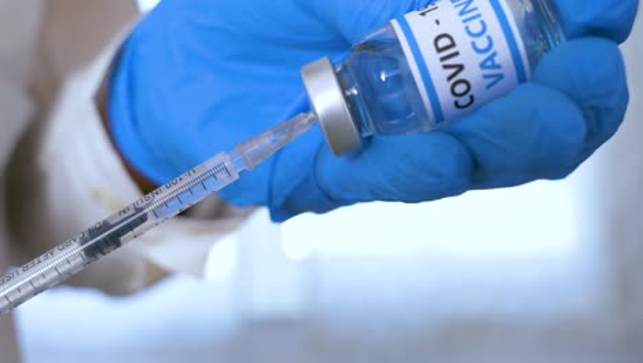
lens-to-metal crimp cap at (330, 106) distance	22 centimetres
front-most of pixel (635, 297), the sleeve	the sleeve
depth margin pixel (246, 69) over pixel (223, 162)	5 centimetres
d(the metal crimp cap at (330, 106), the sleeve at (99, 189))	11 centimetres
estimated 3D distance, pixel (635, 297) to pixel (634, 172)	5 centimetres
Euclidean pixel (223, 162)–pixel (246, 69)	5 centimetres
viewer distance to pixel (634, 172)	40 centimetres
